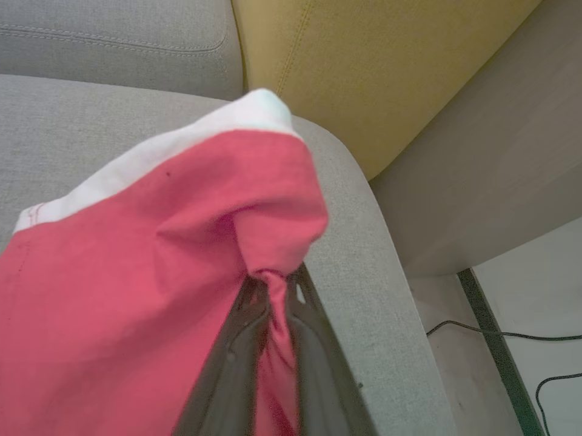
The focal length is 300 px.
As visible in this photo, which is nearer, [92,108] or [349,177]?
[92,108]

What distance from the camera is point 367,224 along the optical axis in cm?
30.6

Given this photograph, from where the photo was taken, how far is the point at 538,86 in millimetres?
405

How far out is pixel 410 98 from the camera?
0.461 metres

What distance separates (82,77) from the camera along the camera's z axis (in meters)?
0.345

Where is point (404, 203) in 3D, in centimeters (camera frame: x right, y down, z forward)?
(22.9, -2.9, 62.3)

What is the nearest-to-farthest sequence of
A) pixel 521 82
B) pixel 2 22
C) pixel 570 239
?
pixel 2 22
pixel 521 82
pixel 570 239

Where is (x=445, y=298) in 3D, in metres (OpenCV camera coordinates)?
(0.406, 0.212, 0.792)

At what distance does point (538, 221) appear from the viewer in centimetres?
53.1

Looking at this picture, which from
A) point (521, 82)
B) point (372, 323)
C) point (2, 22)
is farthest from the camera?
point (521, 82)

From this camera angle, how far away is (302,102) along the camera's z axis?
1.405ft

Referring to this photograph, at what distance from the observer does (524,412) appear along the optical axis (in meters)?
0.657

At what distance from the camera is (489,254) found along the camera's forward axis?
2.202 feet

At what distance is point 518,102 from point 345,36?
0.261 metres

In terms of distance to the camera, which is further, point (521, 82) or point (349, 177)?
point (521, 82)

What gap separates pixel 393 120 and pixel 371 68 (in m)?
0.114

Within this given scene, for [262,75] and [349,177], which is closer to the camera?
[349,177]

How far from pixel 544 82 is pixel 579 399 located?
601 millimetres

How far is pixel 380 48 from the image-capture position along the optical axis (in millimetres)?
381

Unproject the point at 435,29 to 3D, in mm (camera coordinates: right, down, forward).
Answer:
(171, -224, 375)

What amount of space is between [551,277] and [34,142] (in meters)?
0.847

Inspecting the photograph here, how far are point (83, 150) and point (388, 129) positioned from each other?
1.434 ft

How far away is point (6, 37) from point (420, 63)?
0.488 m
